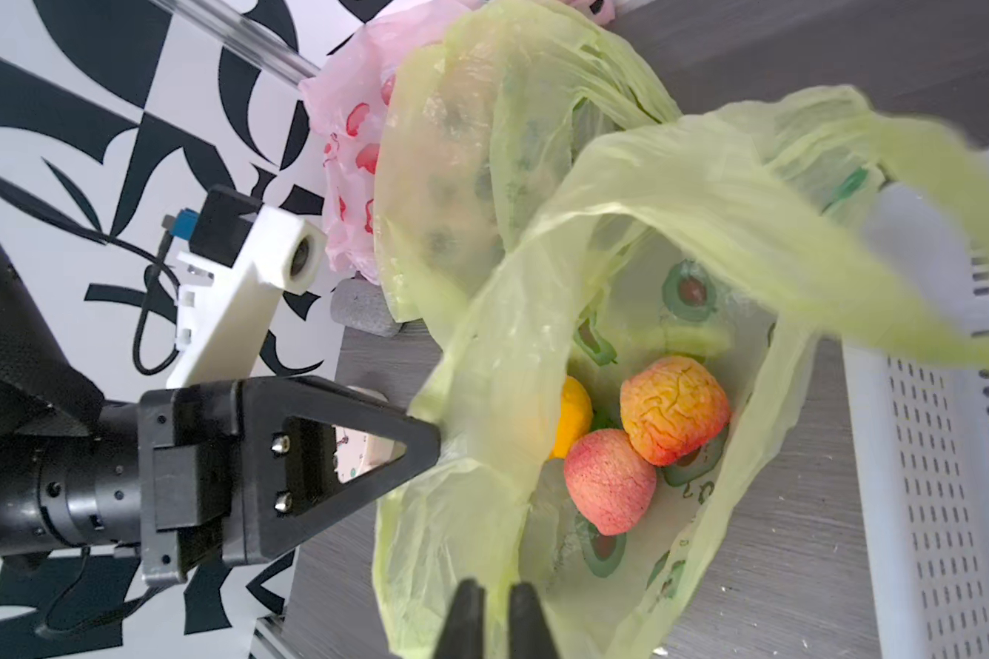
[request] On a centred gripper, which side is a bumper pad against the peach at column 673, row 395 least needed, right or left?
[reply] left
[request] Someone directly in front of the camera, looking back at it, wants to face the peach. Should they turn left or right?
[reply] left
